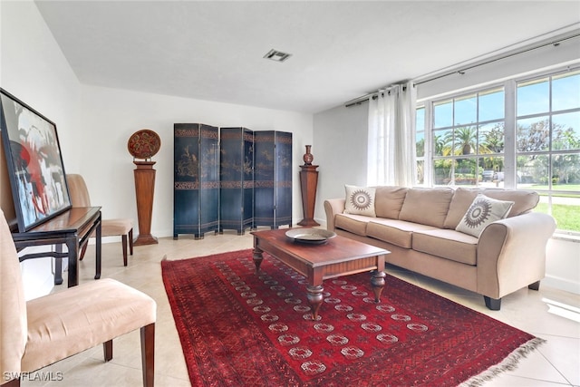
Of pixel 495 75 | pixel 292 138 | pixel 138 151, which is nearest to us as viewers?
pixel 495 75

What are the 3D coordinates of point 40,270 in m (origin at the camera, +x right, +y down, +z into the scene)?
(-1.98, 0.61, 2.16)

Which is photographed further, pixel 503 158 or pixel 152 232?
pixel 152 232

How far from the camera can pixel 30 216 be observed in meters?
1.52

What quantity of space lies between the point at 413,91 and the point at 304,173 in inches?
93.8

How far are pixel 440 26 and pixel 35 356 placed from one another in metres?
3.27

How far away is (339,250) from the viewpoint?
2.10 metres

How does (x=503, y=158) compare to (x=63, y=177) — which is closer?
(x=63, y=177)

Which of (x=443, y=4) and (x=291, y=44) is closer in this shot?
(x=443, y=4)

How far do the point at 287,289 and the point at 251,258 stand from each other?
39.0 inches

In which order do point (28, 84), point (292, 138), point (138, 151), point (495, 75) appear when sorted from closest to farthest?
point (28, 84) < point (495, 75) < point (138, 151) < point (292, 138)

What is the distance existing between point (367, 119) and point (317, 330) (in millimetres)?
3633

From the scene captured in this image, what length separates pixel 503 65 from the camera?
293 cm

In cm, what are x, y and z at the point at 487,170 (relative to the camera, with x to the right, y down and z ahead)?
(229, -26, 318)

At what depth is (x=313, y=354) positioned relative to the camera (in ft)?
5.00

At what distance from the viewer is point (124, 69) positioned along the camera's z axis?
131 inches

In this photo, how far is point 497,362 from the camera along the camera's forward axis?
146cm

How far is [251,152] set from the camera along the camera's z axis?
16.0 ft

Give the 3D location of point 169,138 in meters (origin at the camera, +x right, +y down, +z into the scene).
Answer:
(-1.98, -0.91, 4.47)

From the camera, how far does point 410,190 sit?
135 inches

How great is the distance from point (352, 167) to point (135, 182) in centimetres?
347

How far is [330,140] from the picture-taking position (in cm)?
536

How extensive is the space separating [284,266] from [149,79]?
302 cm
